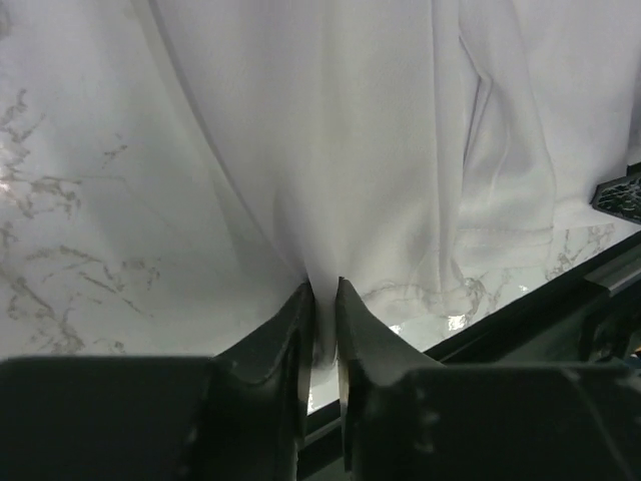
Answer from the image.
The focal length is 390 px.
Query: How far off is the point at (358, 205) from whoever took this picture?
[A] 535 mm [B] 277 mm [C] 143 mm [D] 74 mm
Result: C
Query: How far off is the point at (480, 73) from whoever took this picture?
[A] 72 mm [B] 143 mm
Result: B
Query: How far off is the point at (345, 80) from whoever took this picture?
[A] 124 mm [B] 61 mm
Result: A
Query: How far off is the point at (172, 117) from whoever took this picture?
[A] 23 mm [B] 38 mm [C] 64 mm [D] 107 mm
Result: D
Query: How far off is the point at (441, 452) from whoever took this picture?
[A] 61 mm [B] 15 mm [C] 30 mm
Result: C
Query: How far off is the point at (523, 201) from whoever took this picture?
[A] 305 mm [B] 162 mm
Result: B
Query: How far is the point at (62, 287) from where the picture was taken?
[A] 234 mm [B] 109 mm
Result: B
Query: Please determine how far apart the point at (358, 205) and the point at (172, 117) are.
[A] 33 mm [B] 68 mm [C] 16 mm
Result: B
